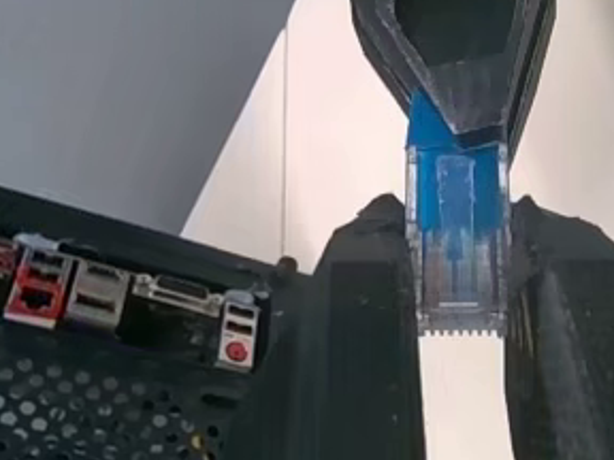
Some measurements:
- So how far away from us is point <28, 233> in this picture?
- 35.1 cm.
- Is point <205, 375> set back farther from the camera than point <553, 371>? Write 1 for yes and 0 for no.
- 1
- Depth reading at point <365, 248>?
- 8.7 cm.
- Is it more than 5 cm from the camera to point <467, 160>? Write 1 for yes and 0 for no.
- 1
- Which one is less deep in the scene, point <60, 211> or point <337, 292>?
- Point <337, 292>.
- How far is point <553, 371> from point <337, 292>?
- 2.1 cm.
